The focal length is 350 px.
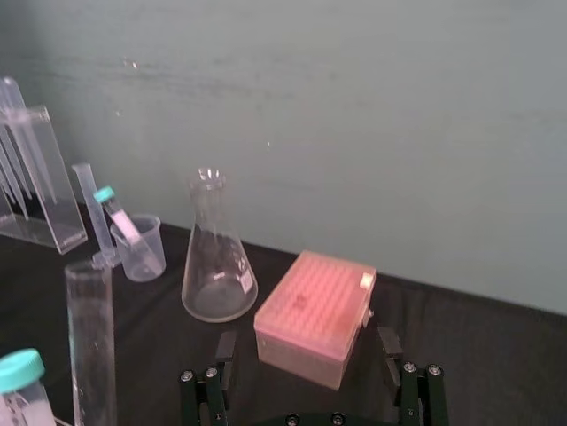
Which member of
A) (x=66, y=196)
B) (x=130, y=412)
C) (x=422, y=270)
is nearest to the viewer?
(x=130, y=412)

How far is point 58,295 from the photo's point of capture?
1.367ft

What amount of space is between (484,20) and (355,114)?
22.8 cm

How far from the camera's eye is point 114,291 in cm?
42.1

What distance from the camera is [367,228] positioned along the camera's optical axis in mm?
725

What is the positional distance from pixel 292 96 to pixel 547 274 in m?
0.564

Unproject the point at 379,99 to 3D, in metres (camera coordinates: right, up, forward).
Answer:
(0.164, 0.202, 0.600)

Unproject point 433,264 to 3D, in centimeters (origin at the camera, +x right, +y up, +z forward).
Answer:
(30.0, -9.6, 70.0)

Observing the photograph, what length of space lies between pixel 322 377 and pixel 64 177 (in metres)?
0.423

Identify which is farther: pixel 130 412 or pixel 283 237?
pixel 283 237

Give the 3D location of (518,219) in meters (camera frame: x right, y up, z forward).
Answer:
(0.403, -0.005, 0.596)

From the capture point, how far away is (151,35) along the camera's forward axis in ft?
2.371

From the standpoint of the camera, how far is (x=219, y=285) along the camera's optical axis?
364 mm

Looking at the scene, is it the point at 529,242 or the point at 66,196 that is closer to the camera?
the point at 66,196

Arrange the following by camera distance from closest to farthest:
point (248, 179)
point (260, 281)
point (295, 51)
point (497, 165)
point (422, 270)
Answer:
point (260, 281) → point (497, 165) → point (295, 51) → point (422, 270) → point (248, 179)

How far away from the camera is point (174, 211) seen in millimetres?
935

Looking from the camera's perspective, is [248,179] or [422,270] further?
[248,179]

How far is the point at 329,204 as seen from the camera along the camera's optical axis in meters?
0.736

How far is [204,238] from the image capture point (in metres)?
0.349

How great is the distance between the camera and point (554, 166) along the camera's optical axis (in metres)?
0.540

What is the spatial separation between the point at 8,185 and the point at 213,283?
40.2 cm

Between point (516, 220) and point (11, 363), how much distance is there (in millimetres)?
688

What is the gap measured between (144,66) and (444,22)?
601 mm
